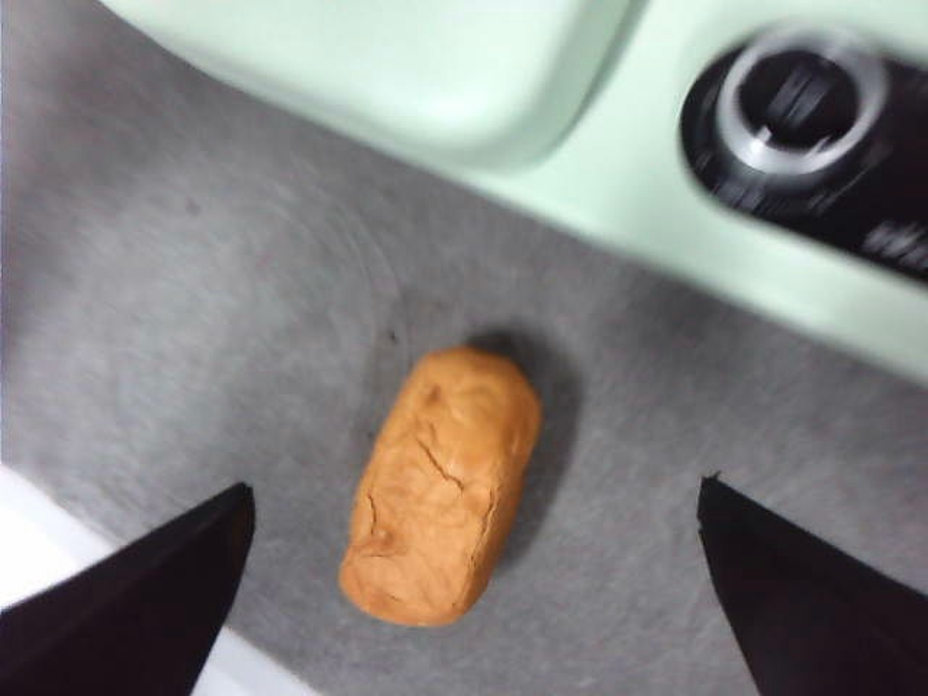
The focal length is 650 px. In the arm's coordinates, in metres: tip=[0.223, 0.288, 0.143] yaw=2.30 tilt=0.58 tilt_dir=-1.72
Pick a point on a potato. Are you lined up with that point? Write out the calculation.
Potato: at (442, 487)
Where the gripper would land: (601, 451)
Gap right in the picture ≈ -0.038 m
Gap up in the picture ≈ -0.009 m
Picture right, in the arm's axes = (cos(yaw), sin(yaw)) = (cos(2.30), sin(2.30)) = (-0.666, 0.746)
Picture up, in the arm's axes = (-sin(yaw), cos(yaw)) = (-0.746, -0.666)
Move = gap right · picture right + gap up · picture up = -0.038 · (-0.666, 0.746) + (-0.009) · (-0.746, -0.666) = (0.032, -0.022) m
Goal = tip + move = (0.223, 0.288) + (0.032, -0.022) = (0.255, 0.266) m
Length of the move = √(0.032² + (-0.022)²) = 0.039 m
Lined up (within 0.02 m)? 0.039 ≥ 0.02, so no
